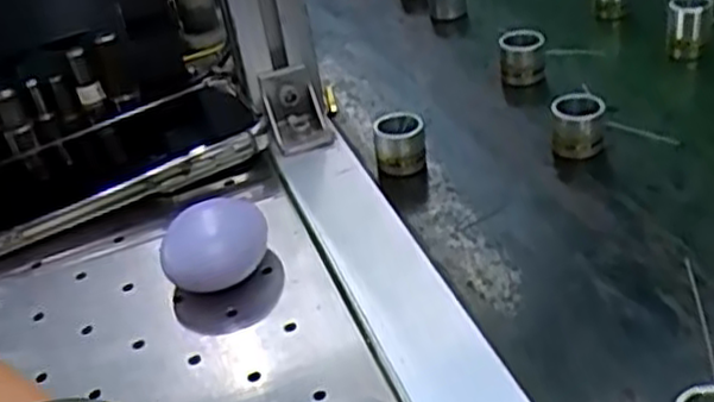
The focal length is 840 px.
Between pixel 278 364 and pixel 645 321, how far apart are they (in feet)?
0.46

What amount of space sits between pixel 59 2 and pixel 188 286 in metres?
0.20

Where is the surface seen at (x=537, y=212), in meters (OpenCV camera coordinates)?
(0.083, 0.005, 0.390)

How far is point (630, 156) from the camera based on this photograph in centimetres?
41.4

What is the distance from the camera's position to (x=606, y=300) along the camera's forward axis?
1.088 feet

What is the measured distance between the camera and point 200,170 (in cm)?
42.4

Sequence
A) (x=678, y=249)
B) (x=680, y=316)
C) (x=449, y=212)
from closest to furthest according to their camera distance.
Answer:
1. (x=680, y=316)
2. (x=678, y=249)
3. (x=449, y=212)

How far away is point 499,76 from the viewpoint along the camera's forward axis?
0.49 meters

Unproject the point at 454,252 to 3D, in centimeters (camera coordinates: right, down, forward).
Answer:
(4.2, 2.3, 36.7)

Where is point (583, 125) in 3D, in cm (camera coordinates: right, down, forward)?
(10.8, -3.6, 40.6)

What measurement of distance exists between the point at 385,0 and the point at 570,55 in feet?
0.54

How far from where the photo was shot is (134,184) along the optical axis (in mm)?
410

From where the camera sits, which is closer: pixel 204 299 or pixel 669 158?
pixel 204 299

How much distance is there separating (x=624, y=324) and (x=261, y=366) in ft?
0.46

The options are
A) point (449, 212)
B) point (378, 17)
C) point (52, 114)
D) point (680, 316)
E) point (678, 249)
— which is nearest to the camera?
point (680, 316)

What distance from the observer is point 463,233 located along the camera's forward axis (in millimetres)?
376

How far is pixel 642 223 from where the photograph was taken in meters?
0.37

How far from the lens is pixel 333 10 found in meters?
0.58

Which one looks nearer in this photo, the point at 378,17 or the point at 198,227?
the point at 198,227

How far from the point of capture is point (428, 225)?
38.8 cm

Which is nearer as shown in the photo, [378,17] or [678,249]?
[678,249]

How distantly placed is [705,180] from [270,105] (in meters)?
0.22

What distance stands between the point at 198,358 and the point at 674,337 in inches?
7.11
